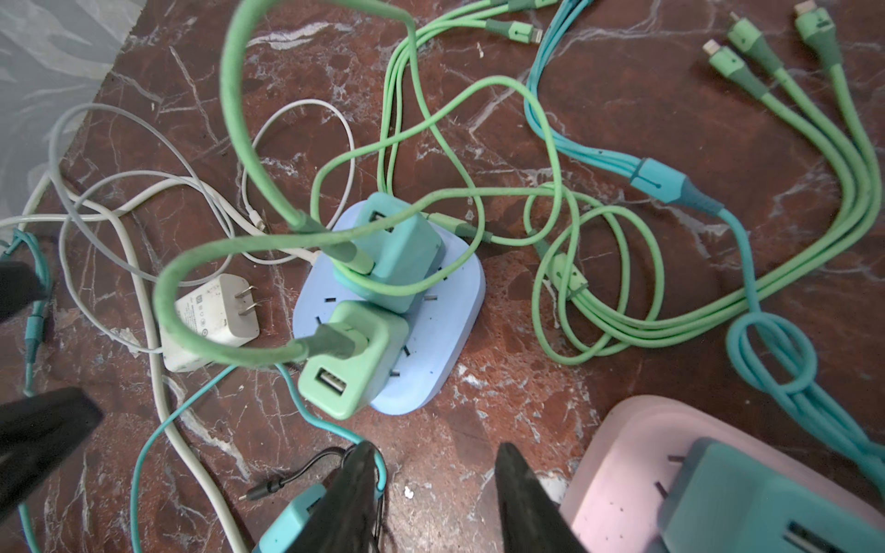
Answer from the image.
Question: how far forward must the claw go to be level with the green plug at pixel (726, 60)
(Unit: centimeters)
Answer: 13.3

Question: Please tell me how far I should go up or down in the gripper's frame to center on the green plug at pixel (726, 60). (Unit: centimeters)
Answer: 10.9 up

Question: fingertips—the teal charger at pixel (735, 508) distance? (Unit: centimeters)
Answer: 9.2

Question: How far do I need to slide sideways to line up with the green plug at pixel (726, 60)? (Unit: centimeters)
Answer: 15.9 right

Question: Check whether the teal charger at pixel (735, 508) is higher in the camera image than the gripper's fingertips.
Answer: no

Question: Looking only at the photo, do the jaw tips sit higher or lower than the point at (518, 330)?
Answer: lower

